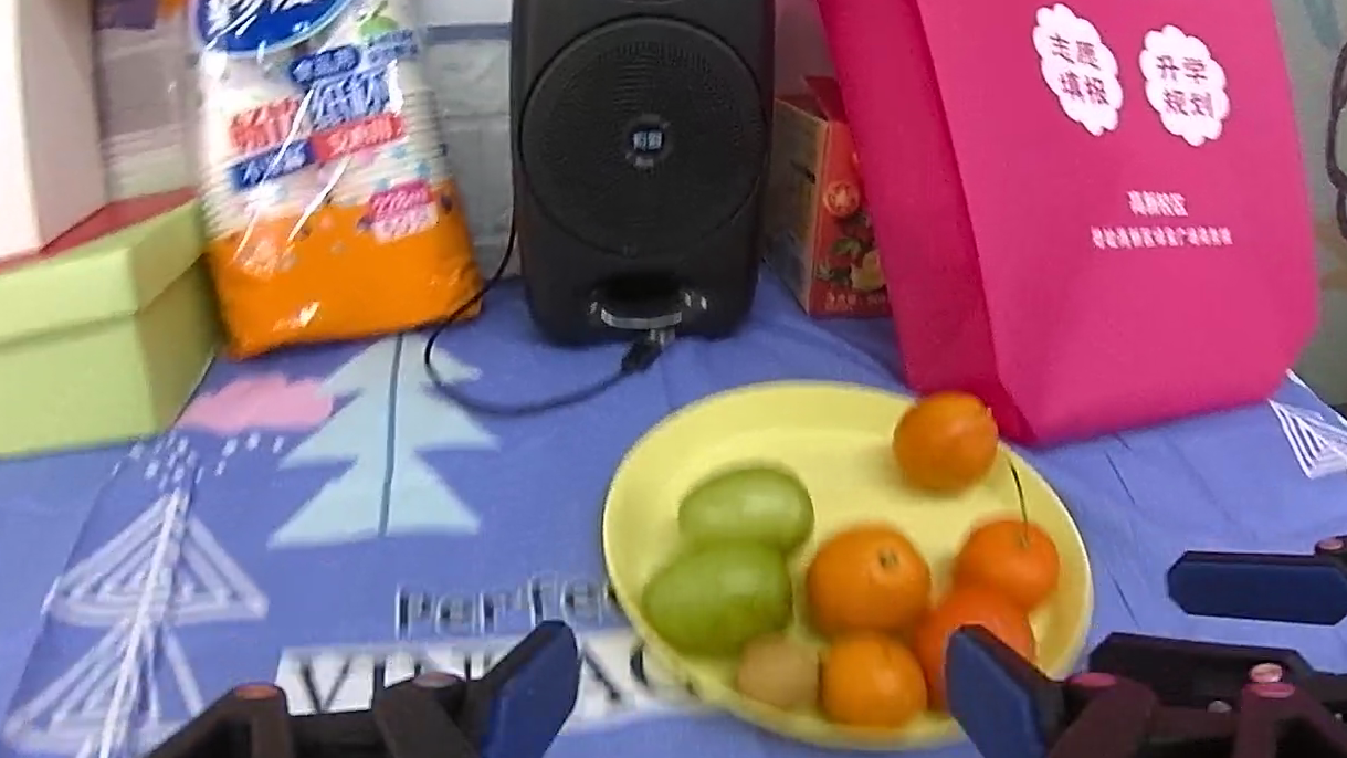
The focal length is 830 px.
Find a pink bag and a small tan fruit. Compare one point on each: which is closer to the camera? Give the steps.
Pink bag: at (1061, 97), depth ≈ 36.9 cm
Small tan fruit: at (779, 669), depth ≈ 24.5 cm
Compare the depths: 24.5 < 36.9
Answer: small tan fruit
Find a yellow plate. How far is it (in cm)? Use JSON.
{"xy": [1066, 601], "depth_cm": 28.9}
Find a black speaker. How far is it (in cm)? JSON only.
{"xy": [643, 119], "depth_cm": 36.7}
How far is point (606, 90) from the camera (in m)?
0.355
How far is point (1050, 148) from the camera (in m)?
0.364
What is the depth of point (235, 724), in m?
0.080
